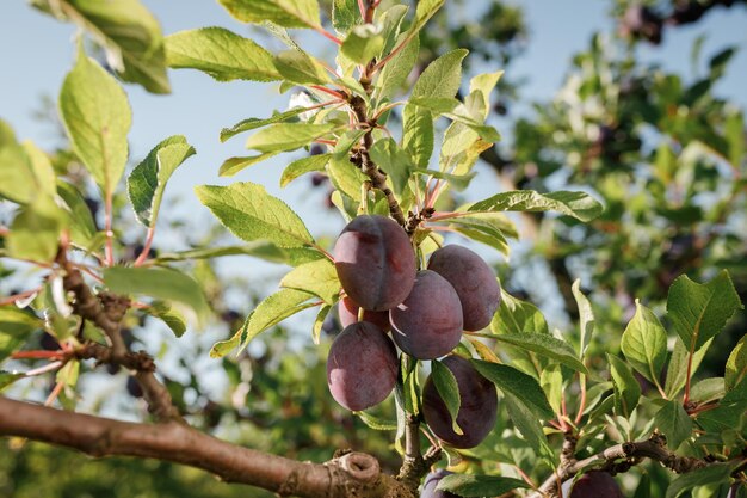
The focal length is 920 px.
- Guess how far the plum cluster is from the lens. (in meters)
= 0.450
- For my depth test, please say which of the point at (94, 10) and the plum at pixel (375, 262) is the farther object.
= plum at pixel (375, 262)
- 0.2 m: is the green leaf at pixel (97, 121) farther than that from the camera? Write 1 for yes and 0 for no.
= 1
